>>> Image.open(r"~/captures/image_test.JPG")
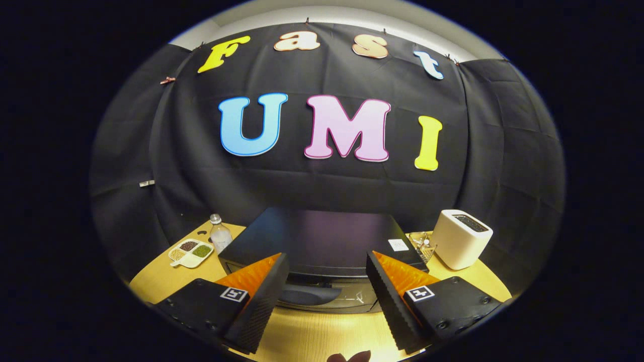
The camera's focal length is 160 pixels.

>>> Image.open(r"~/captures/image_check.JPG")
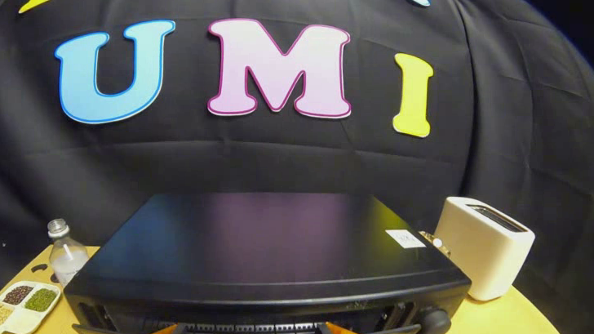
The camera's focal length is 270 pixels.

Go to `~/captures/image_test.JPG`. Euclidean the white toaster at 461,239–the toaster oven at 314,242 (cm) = 38.5
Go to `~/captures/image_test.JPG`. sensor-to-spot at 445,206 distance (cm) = 74.0
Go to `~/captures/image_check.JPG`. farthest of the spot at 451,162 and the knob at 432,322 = spot at 451,162
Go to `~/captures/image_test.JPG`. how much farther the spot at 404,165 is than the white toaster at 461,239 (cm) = 35.8
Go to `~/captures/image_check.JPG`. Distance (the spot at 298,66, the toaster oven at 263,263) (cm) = 56.5
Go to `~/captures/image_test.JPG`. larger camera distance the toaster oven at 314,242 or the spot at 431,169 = spot at 431,169
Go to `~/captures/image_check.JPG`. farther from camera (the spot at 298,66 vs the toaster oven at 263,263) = spot at 298,66
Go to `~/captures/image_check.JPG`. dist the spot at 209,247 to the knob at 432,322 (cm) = 19.6
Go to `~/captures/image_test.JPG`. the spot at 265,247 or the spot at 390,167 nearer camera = spot at 265,247
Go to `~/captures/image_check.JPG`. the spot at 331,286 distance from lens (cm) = 15.5
